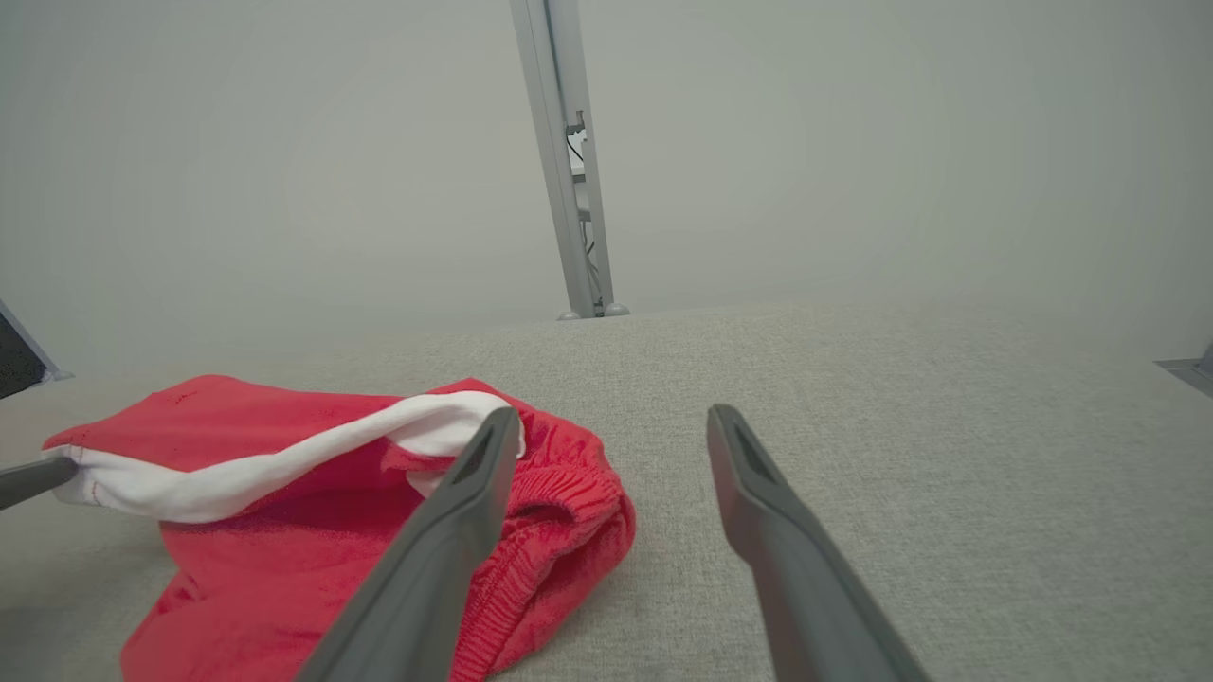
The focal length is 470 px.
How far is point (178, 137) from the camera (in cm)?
60.1
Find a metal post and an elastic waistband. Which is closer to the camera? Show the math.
Metal post: at (569, 190), depth ≈ 62.8 cm
Elastic waistband: at (559, 511), depth ≈ 15.0 cm
Comparison: 15.0 < 62.8
Answer: elastic waistband
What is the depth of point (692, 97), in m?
0.563
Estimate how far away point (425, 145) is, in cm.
59.9
